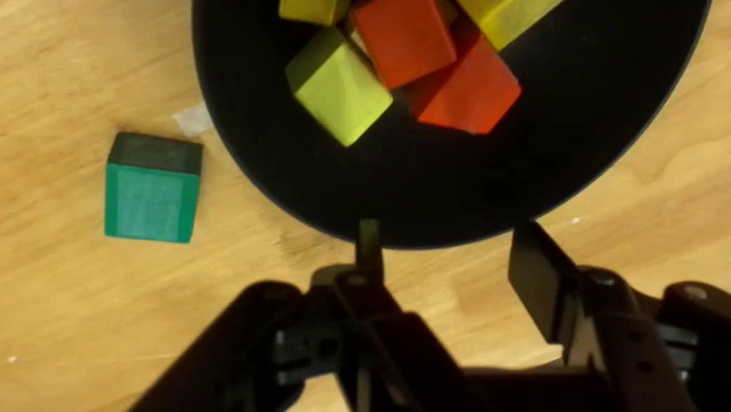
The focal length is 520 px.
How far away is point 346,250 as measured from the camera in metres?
0.301

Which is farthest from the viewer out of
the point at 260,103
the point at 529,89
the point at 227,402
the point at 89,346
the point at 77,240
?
the point at 89,346

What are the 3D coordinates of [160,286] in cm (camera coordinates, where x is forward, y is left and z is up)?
(29.1, 11.6, -4.6)

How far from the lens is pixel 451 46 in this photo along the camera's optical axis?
18.7 centimetres

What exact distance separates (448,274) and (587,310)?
22.2 centimetres

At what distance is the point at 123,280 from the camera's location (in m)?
0.283

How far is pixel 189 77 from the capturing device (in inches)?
8.79

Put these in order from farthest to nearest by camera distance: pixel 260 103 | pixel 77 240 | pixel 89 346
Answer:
1. pixel 89 346
2. pixel 77 240
3. pixel 260 103

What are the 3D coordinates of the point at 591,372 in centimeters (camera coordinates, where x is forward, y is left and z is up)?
(9.6, -4.2, -3.1)

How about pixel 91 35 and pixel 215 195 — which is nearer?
pixel 91 35

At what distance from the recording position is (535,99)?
0.738ft

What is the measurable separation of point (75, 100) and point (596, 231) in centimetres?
30.0

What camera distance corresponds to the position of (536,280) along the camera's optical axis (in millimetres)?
151

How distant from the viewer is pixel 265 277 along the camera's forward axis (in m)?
0.302

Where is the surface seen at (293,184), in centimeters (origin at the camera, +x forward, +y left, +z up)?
(20.3, 2.8, 0.8)

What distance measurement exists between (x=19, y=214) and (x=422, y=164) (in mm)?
193

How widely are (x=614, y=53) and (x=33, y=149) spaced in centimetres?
24.9

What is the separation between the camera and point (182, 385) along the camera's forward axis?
0.088 meters

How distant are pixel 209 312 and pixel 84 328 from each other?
0.232 feet

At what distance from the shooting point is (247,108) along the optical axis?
0.187 meters

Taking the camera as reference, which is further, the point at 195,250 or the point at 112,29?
the point at 195,250

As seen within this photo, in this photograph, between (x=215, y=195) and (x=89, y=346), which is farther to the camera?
(x=89, y=346)

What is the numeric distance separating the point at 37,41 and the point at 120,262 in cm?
11.9
